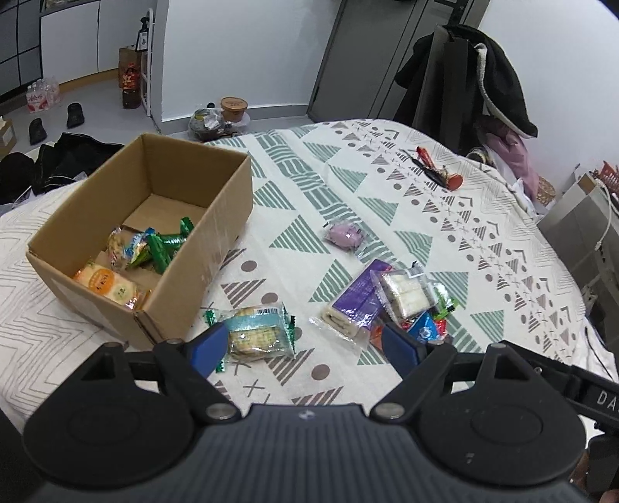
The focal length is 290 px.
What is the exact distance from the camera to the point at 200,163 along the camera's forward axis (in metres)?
0.307

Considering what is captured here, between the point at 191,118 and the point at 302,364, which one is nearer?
the point at 302,364

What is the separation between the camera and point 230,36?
3.404ft

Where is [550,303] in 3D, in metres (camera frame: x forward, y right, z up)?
(0.408, 0.483, -0.091)

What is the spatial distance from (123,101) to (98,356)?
1.880 meters

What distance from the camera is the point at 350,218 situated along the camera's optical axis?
1.384 ft

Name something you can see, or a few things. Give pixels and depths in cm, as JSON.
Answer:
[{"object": "stand", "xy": [464, 77], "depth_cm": 55.3}, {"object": "open cardboard box", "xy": [217, 217], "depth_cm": 24.7}, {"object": "blue-wrapped cracker pack", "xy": [257, 331], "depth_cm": 25.8}, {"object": "patterned bedspread", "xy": [484, 232], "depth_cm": 49.4}, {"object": "purple bun packet", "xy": [345, 236], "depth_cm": 37.0}]

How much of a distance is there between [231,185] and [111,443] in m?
0.246

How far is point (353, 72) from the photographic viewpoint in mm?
1337

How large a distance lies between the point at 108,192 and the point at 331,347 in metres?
0.303

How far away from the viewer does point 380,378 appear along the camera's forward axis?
26.6cm

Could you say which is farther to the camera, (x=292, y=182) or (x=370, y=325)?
(x=292, y=182)

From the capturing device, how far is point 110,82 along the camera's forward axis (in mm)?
1536

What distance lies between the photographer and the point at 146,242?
0.276m

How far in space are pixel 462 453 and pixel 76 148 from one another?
1163 millimetres

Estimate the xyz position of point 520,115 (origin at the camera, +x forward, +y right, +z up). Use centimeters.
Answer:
(59.6, 63.7, 42.1)

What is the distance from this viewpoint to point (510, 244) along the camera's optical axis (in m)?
0.502

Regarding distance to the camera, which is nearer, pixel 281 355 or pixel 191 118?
pixel 281 355
